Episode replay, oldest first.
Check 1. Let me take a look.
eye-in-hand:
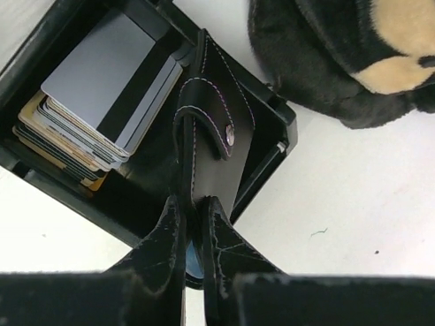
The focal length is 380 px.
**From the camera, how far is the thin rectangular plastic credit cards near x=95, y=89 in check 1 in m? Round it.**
0.21 m.

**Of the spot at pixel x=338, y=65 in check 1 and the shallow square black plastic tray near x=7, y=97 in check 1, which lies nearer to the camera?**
The shallow square black plastic tray near x=7, y=97 in check 1.

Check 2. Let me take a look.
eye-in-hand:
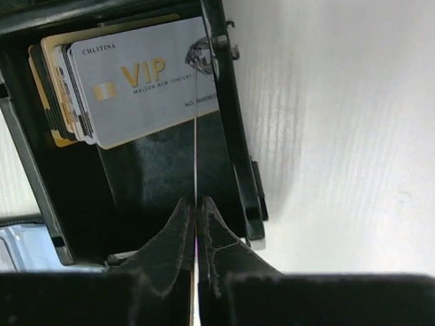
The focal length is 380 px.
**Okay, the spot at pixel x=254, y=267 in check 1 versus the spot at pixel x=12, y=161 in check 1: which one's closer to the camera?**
The spot at pixel x=254, y=267 in check 1.

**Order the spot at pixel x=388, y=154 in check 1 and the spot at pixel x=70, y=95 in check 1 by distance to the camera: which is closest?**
The spot at pixel x=70, y=95 in check 1.

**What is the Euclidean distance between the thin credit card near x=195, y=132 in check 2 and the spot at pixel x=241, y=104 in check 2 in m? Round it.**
0.04 m.

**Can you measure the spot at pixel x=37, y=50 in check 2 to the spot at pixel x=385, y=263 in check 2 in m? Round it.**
0.29 m.

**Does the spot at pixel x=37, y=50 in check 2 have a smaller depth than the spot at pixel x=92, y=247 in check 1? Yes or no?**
Yes.

